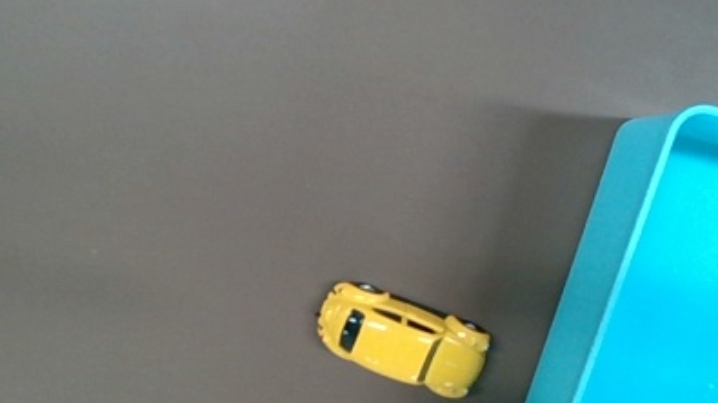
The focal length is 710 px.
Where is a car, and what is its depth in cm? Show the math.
Pixel: (409, 344)
Endpoints: (321, 309), (481, 369)
Apparent size = √((481 − 321)² + (369 − 309)²) = 171 px
Actual size ≈ 10.3 cm
Distance = focal length × actual size / apparent size = 710 × 10.3 / 171 = 42.8 cm
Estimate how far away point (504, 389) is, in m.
0.452
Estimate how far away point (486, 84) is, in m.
0.408
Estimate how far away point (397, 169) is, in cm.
42.1
